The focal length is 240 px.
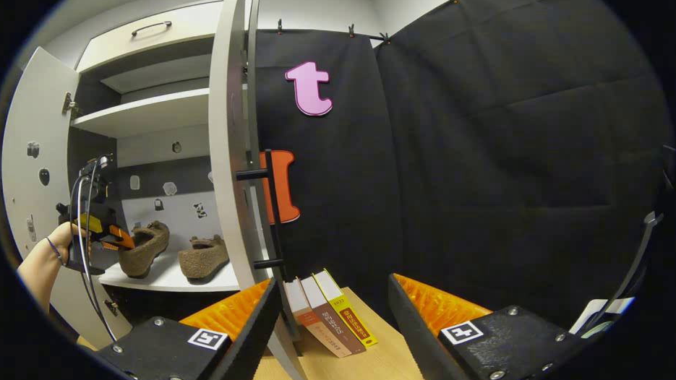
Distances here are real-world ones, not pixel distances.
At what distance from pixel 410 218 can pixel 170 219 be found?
995 millimetres

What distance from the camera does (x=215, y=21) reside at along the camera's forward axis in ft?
1.132

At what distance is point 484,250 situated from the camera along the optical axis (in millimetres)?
709

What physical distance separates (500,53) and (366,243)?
105.2cm

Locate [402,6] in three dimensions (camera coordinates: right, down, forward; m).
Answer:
(0.538, -1.612, 1.198)

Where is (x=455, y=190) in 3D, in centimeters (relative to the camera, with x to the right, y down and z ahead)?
(46.7, 1.0, 83.8)

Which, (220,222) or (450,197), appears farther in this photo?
(450,197)

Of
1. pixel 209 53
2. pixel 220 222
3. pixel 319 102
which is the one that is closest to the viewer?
pixel 220 222

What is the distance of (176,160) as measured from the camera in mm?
595

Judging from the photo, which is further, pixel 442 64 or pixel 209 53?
pixel 442 64

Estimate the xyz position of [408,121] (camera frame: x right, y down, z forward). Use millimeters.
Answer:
(347, -376, 1045)

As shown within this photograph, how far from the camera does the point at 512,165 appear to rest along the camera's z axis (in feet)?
1.941

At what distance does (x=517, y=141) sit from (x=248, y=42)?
0.819 m

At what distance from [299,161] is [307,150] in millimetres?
62

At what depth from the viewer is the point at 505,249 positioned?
62.3 centimetres

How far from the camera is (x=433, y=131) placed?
0.925 meters

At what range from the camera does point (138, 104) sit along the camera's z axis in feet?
1.069

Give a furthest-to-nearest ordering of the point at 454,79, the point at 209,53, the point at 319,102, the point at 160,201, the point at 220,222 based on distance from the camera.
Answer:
the point at 319,102 > the point at 454,79 > the point at 160,201 > the point at 209,53 > the point at 220,222

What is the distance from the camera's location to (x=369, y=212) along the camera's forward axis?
40.72 inches

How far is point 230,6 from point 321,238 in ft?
3.065

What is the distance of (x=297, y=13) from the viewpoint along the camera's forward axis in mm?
1131

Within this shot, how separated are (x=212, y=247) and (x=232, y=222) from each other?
0.436 m

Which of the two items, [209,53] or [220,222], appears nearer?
[220,222]
